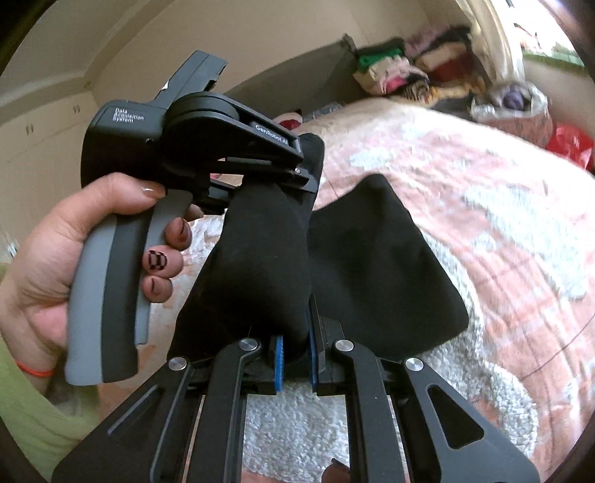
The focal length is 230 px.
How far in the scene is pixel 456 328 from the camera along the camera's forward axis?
105mm

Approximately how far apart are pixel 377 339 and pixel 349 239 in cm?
10.4

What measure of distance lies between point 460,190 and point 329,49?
2.003 metres

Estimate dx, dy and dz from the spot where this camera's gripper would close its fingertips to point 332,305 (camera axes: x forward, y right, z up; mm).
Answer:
(36, 27, -10)

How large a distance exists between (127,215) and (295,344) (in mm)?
98

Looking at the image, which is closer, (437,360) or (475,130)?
(437,360)

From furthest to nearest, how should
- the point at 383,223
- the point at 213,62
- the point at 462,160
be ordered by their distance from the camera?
the point at 462,160
the point at 383,223
the point at 213,62

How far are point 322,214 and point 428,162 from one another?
196mm

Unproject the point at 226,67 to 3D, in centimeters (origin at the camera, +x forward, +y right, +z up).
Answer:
(165.5, -67.6, 171.8)

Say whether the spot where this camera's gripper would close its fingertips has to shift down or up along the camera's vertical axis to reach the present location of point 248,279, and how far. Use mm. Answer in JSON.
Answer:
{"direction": "up", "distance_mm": 22}

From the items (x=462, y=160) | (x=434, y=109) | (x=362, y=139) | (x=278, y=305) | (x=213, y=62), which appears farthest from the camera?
(x=434, y=109)

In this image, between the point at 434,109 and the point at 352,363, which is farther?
the point at 434,109

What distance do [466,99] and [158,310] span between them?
5.820ft

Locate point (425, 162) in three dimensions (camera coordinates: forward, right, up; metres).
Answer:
(0.297, 0.201, 0.126)

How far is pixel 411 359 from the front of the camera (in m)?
0.064

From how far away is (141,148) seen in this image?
2.90 inches

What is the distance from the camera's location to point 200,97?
7.9cm

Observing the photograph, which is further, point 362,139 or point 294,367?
point 362,139

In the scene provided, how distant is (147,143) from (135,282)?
0.203ft

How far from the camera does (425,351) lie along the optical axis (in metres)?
0.111

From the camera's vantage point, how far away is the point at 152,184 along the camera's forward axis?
0.091 m

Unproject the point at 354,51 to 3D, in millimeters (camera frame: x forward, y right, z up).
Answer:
(1358, 489, 1607)

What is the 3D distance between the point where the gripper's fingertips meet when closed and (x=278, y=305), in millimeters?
42

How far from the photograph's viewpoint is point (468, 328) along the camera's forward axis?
103 millimetres

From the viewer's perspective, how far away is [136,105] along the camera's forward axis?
69mm

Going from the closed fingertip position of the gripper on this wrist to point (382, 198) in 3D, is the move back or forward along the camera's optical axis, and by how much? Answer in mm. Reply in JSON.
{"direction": "forward", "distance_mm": 89}

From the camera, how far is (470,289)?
0.120 metres
